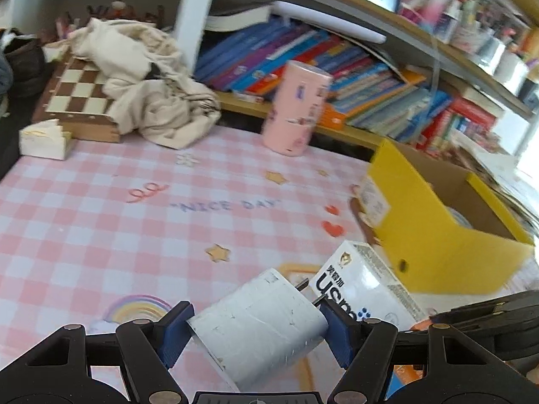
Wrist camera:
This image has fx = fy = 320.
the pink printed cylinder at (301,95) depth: 49 centimeters
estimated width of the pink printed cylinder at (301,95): 9 centimeters
